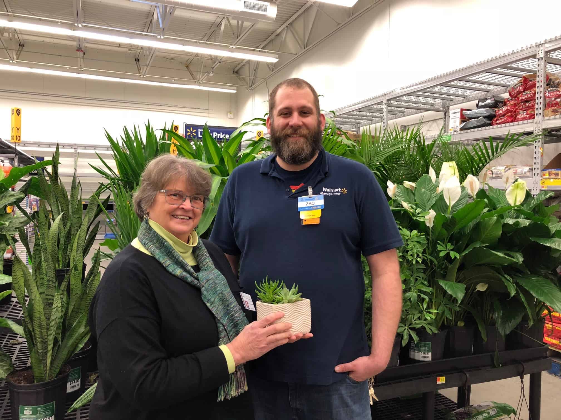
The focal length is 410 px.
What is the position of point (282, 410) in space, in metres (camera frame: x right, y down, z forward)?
(0.01, 0.58, 1.18)

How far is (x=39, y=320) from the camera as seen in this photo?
1492 mm

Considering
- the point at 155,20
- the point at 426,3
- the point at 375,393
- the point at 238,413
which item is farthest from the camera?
the point at 155,20

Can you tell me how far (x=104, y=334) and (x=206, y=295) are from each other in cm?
23

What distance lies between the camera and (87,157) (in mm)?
10609

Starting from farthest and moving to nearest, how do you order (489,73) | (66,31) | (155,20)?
(155,20), (66,31), (489,73)

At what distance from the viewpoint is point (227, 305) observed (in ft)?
3.28

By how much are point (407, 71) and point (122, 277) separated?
5.63m

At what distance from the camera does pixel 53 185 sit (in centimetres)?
186

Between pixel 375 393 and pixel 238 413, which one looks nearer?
pixel 238 413

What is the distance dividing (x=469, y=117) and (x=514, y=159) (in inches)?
41.1

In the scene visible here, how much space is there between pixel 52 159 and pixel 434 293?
5.89 ft

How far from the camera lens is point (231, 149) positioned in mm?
2014

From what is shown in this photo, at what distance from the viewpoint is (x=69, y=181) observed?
35.4ft

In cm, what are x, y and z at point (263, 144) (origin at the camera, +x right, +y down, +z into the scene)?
(-9, -34, 211)

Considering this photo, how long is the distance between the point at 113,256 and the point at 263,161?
42.7 inches

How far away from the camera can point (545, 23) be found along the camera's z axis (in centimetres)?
381

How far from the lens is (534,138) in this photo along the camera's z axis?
2.06 meters

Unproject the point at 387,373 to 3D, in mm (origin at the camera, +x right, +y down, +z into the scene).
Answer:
(395, 605, 1508)

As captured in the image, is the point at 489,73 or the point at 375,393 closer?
the point at 375,393

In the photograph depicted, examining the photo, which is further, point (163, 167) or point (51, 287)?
point (51, 287)

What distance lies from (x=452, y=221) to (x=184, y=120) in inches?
436

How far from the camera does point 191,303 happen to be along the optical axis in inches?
37.4
